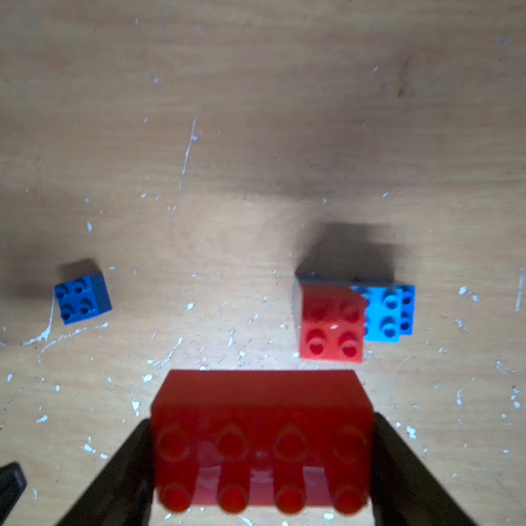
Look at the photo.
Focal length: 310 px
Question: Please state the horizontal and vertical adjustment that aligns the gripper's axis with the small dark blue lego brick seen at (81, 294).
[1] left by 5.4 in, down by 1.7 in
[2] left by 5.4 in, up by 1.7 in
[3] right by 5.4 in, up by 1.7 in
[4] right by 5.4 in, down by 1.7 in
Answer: 1

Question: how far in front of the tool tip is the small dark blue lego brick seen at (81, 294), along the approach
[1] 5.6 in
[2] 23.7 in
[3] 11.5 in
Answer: 1

